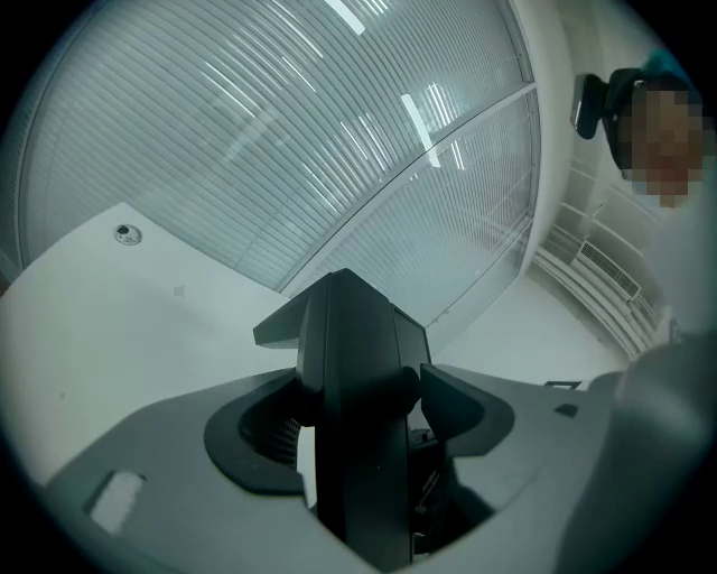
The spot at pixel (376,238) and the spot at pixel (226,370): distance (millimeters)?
~575 mm
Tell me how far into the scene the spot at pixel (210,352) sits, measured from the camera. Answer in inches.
~8.9 in
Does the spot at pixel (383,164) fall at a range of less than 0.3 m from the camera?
no
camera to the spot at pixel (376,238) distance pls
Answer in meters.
~0.604 m
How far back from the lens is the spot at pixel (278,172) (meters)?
~0.352 m
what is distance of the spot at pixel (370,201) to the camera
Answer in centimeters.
~46.5 cm
